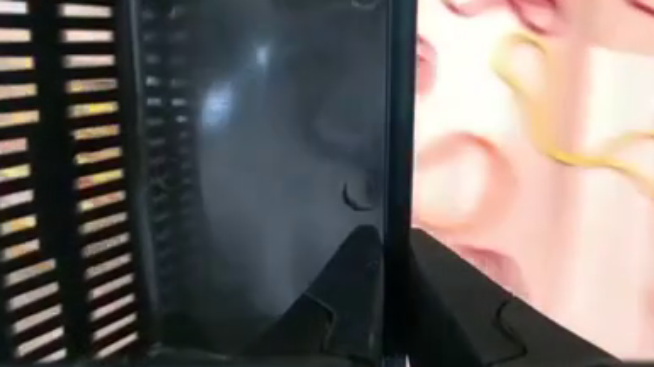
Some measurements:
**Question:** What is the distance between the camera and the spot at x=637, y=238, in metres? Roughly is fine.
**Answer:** 0.29 metres.

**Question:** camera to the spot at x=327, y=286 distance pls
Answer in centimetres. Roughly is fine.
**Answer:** 8 centimetres.

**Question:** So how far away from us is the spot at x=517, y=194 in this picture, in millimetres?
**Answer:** 302 millimetres.

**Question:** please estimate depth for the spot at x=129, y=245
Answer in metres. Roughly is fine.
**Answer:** 0.19 metres.

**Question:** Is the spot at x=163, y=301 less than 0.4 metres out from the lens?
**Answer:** Yes.

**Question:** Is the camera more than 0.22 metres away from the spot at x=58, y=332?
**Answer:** No.

